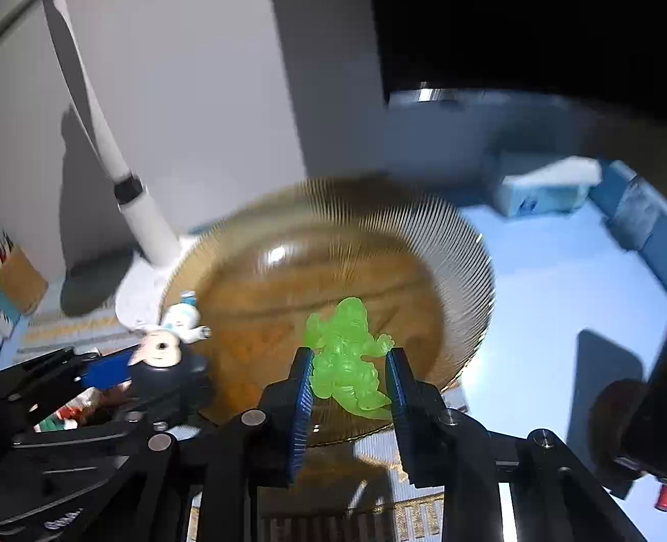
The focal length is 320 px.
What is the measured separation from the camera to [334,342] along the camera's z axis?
0.398ft

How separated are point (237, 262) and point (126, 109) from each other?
0.252m

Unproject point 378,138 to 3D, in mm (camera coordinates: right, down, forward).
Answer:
(54, -163, 358)

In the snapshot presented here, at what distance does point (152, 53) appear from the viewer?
251 millimetres

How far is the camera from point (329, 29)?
0.857 feet

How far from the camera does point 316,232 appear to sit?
352 mm

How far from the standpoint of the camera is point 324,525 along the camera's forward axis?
0.538 feet

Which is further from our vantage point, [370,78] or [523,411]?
[370,78]

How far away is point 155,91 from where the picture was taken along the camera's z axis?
0.285 m

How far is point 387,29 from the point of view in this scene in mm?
186

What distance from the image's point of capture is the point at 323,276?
32.7 cm

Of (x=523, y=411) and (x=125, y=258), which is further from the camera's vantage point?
(x=125, y=258)

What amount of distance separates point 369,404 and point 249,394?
168 millimetres

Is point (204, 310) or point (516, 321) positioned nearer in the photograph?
point (516, 321)

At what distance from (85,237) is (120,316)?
0.715ft

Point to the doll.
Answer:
(164, 349)

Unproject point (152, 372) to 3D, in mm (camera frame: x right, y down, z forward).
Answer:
(-90, 50, 132)

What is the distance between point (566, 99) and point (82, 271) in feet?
2.459
